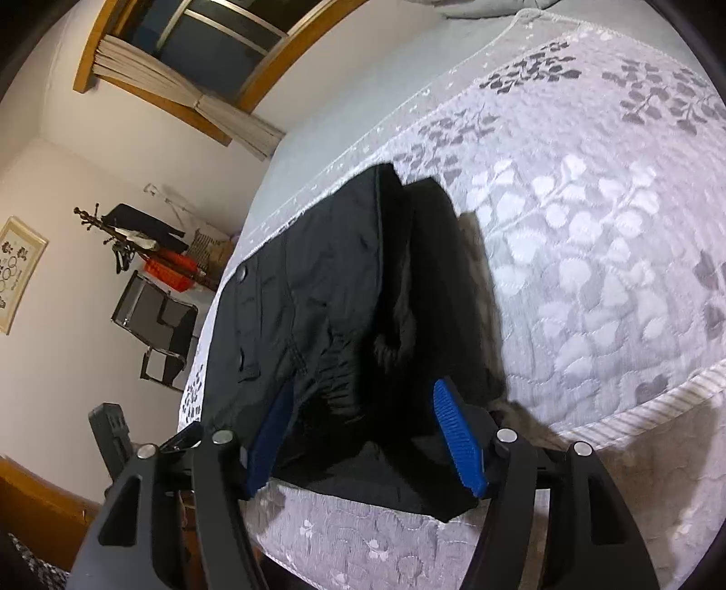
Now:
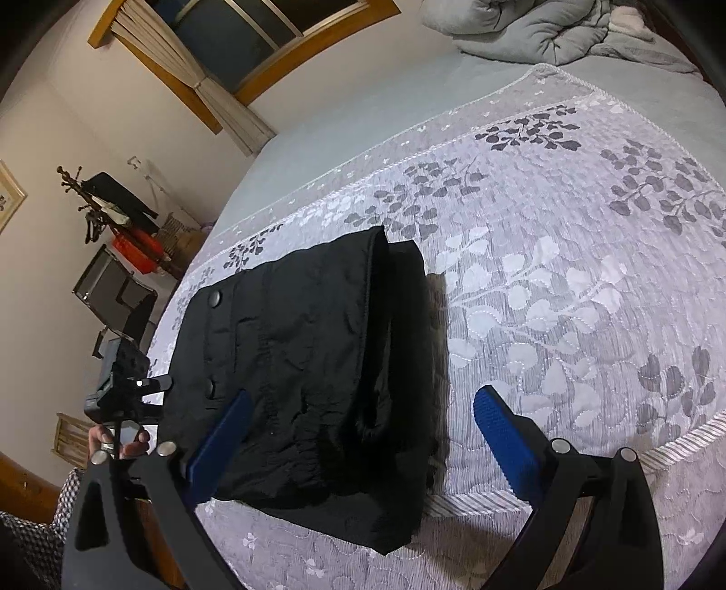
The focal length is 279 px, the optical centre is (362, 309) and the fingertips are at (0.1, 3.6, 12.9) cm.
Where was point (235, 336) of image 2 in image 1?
[260, 300]
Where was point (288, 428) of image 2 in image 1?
[314, 367]
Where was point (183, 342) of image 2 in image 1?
[216, 328]
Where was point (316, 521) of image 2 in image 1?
[373, 495]
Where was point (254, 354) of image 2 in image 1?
[278, 310]
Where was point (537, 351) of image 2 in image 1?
[588, 264]
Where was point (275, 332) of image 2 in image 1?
[295, 280]
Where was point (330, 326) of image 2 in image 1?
[346, 252]
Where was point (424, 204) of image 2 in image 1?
[444, 153]
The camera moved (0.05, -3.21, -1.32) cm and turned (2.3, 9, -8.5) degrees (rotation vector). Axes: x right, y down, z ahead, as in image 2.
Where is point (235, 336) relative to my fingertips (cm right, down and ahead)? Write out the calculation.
Same point in image 1: (260, 300)
Lens distortion: small
Without the rotation = (260, 300) rotated by (-2.3, -9, 8.5) degrees = (209, 291)
Disparity in y = 291 - 336 = -45 px
Pixels from centre = 291 - 309 = -18 px
Depth = (focal length × move down - pixels from centre × move ahead) / disparity = (279 × (-3.21) - (-18) × (-1.32)) / (-45) = (-895.59 - 23.76) / (-45) = -919.35 / (-45) = 20.4 cm
Right of the camera ≈ -10.1 cm
Down from the camera ≈ 2.1 cm
From the fingertips = (right, down, depth) - fingertips = (-10.1, 2.1, 20.4) - (0.1, 3.6, 12.9) = (-10.2, -1.5, 7.5) cm
Is that point where the fingertips would close? no
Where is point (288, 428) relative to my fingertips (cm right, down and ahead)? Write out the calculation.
Same point in image 1: (314, 367)
Lens distortion: too large to triangulate
Depth by eye ≈ 15.5 cm
Right of the camera ≈ -4.5 cm
Down from the camera ≈ 7.2 cm
From the fingertips = (right, down, depth) - fingertips = (-4.5, 7.2, 15.5) - (0.1, 3.6, 12.9) = (-4.6, 3.6, 2.6) cm
Is that point where the fingertips would close? no
